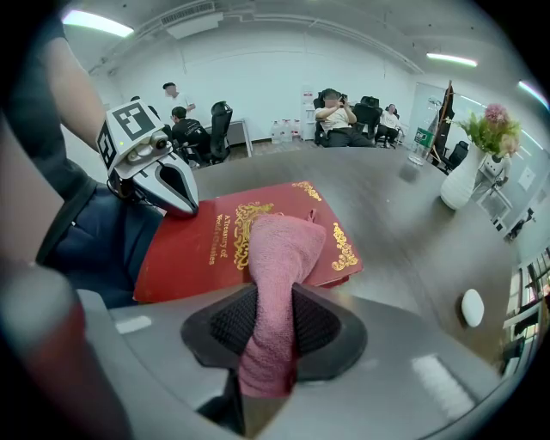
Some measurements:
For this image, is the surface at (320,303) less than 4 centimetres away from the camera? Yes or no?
No.

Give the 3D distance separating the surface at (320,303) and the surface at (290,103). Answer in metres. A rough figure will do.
The distance is about 3.47 metres.

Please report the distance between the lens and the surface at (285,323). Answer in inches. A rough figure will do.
Roughly 3 inches.

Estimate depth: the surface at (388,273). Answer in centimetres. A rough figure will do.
It's about 14 centimetres away.

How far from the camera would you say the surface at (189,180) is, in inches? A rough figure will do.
About 8 inches from the camera.

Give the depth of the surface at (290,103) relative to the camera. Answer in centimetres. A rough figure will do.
It's 229 centimetres away.

